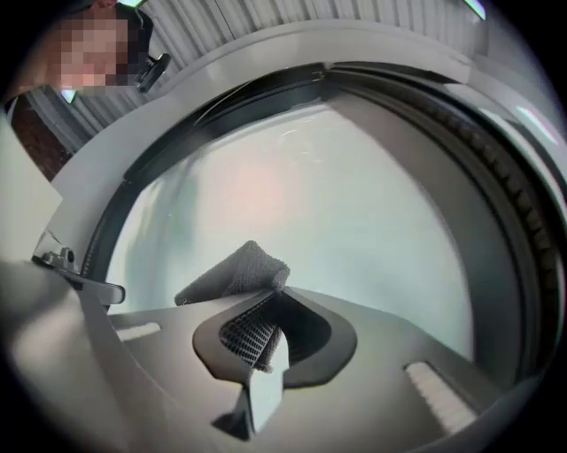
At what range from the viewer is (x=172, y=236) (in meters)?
0.192

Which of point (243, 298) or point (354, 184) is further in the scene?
point (354, 184)

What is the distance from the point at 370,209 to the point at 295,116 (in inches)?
12.22

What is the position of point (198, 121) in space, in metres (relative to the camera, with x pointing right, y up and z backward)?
(-0.244, 0.292, -0.295)

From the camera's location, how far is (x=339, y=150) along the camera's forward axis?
17.8 cm

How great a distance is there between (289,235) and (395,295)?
109 mm

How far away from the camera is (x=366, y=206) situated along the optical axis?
12.4 cm

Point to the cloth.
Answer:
(235, 272)

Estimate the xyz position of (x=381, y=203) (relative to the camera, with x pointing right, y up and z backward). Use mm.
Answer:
(103, 19, -121)

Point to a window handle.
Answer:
[84,280]

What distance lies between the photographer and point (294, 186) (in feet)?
0.543

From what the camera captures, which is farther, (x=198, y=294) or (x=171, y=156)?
(x=171, y=156)

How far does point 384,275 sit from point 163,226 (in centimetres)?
35.2

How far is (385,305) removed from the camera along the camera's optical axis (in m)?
0.079

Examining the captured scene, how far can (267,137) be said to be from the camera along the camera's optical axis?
0.261 m

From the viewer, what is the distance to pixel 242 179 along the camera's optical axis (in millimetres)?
207

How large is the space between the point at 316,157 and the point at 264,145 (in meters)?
0.120

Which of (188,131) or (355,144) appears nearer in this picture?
(355,144)

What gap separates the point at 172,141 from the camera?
12.46 inches
